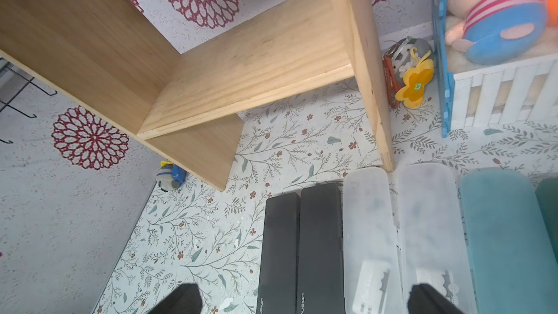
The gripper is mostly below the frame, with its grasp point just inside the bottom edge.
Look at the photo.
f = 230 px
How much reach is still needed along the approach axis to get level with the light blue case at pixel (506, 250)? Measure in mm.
140 mm
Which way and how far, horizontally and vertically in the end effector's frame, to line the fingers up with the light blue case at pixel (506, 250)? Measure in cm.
23.9 cm right / 11.4 cm down
